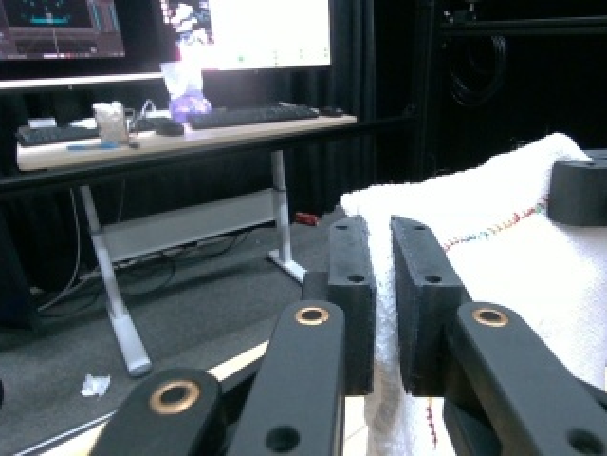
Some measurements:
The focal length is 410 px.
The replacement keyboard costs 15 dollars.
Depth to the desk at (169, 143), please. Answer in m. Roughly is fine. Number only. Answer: 1.2
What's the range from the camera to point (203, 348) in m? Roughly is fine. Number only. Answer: 1.5
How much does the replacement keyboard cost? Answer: The replacement keyboard costs 15 dollars.
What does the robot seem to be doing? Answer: The robot seems to be gripping and handling a white cloth, perhaps to fold it.
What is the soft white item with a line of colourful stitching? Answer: It is a cloth that looks like a towel.
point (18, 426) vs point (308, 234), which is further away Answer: point (308, 234)
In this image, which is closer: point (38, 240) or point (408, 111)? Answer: point (408, 111)
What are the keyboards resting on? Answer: The keyboards are resting on the desk in the background.
